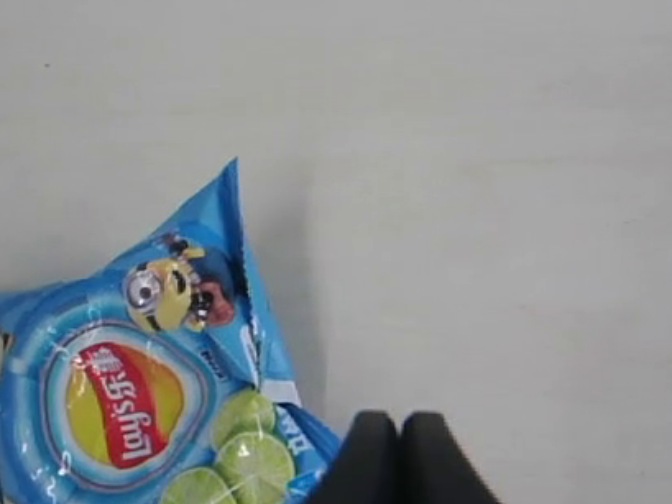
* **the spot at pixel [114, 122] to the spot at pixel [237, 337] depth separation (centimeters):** 8.2
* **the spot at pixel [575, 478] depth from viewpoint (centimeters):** 27.9
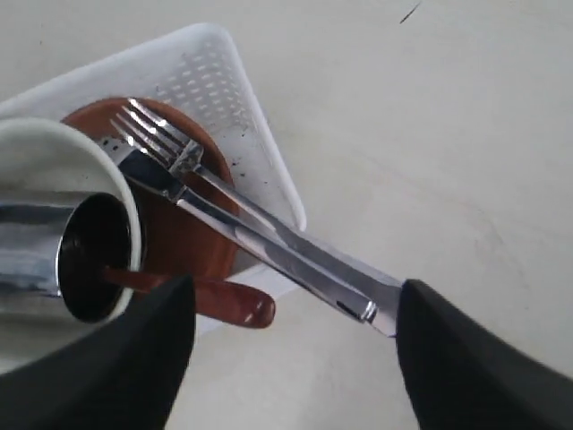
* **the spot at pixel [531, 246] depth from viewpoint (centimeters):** 25.5
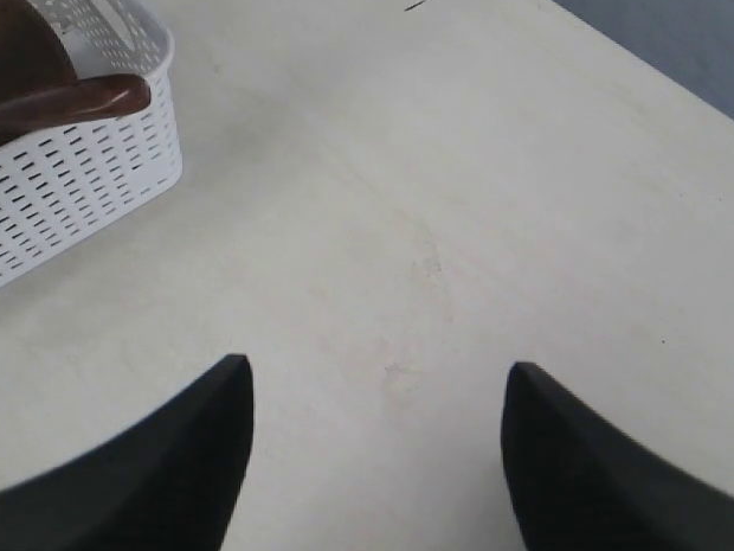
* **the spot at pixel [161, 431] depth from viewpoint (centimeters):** 8.4
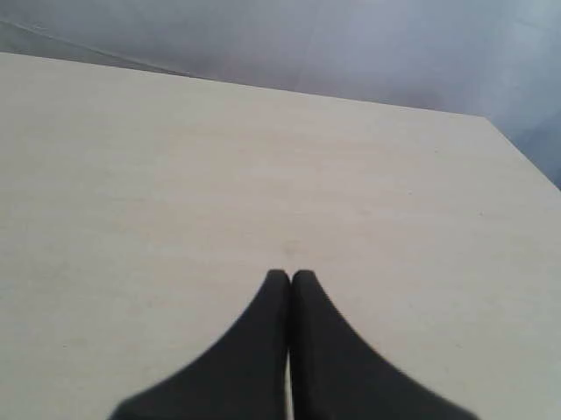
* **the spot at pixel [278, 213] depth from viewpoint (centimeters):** 42.5
